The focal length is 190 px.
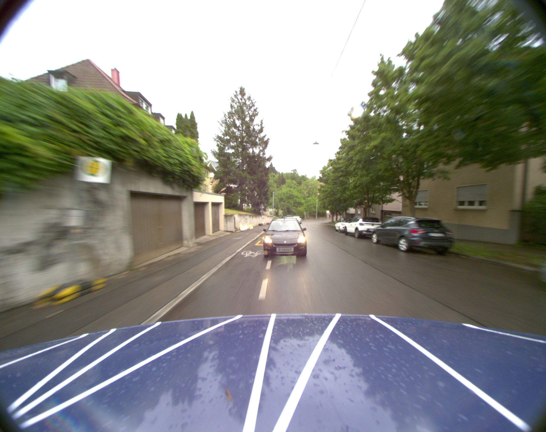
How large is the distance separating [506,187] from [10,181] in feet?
58.0

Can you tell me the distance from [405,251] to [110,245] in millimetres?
10304

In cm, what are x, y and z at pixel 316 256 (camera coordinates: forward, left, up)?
(781, -173, -155)

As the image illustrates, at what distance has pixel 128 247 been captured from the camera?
5454 millimetres

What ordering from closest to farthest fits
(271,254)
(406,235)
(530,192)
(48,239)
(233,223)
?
1. (48,239)
2. (271,254)
3. (406,235)
4. (530,192)
5. (233,223)

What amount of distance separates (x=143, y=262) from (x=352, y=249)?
8.63m

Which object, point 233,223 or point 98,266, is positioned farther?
point 233,223

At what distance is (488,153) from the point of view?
7167 millimetres

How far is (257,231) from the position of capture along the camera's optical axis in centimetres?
1868

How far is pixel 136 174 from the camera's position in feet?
18.9

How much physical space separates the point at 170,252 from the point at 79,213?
419 cm

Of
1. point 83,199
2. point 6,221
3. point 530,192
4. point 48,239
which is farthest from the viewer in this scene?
point 530,192

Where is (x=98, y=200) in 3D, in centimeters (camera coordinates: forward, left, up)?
(450, 413, 42)

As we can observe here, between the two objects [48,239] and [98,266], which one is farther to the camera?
[98,266]

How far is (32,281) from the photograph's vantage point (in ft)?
10.7

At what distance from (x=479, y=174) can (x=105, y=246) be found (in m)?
18.1

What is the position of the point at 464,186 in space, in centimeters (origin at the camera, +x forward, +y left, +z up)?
(1246, -1239, 203)

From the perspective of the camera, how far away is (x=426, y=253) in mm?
8919

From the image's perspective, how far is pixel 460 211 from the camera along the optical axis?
12.8m

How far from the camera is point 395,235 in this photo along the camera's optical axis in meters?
8.84

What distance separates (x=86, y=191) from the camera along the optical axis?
4.25 meters

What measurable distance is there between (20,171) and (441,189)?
1999cm

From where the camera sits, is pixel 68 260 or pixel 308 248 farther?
pixel 308 248
